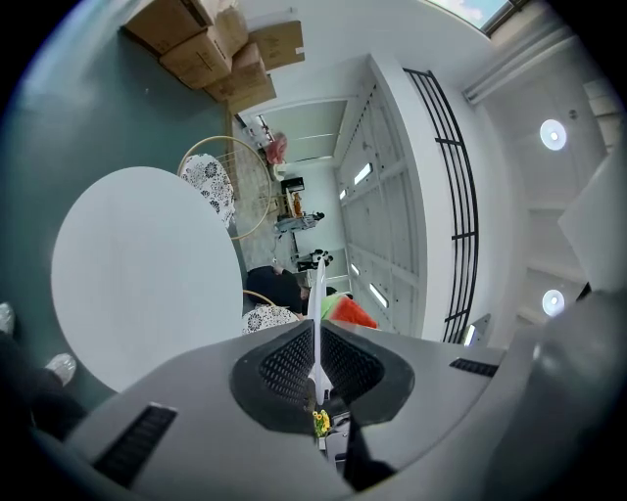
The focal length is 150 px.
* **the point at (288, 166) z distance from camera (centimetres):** 513
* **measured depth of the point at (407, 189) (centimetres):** 213
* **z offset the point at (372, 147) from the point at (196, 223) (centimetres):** 249
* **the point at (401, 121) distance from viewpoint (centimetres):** 140
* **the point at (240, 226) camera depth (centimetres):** 224
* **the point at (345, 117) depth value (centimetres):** 291
